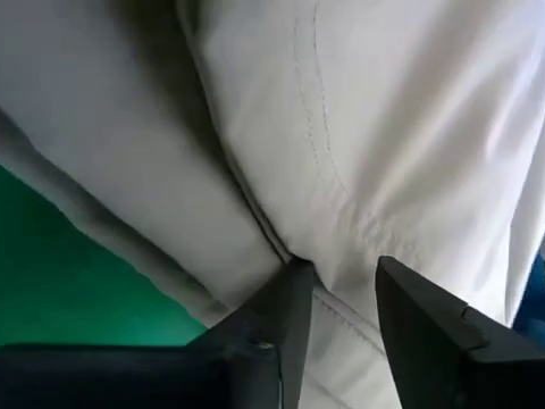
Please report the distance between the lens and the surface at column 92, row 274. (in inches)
Roughly 3.8 in from the viewpoint.
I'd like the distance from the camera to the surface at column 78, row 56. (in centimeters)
8.2 cm.
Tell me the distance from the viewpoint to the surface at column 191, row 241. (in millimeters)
98 mm or so.
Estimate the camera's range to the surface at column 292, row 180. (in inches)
The depth is 4.0 in.
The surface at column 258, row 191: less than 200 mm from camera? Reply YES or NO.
YES
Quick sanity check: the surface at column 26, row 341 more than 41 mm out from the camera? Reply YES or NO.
YES
